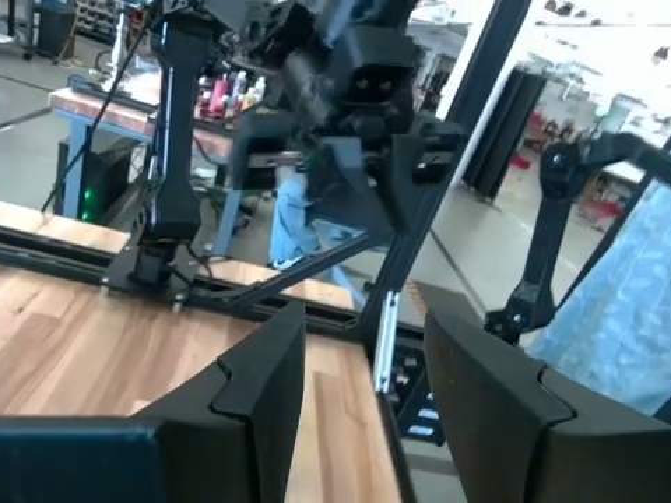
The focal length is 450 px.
> Find the depth of point (420, 407). [meters] Digits only.
0.80
> Let me know the depth of point (46, 161). [meters] Digits only.
3.01
> how far away is point (396, 443) from the camera in this shot
[meters] Digits only.
0.59
> Estimate the distance from the camera to point (467, 246). [meters] Digits only.
4.18
> Need depth of point (585, 56) from the camera. [meters] Digits only.
4.87
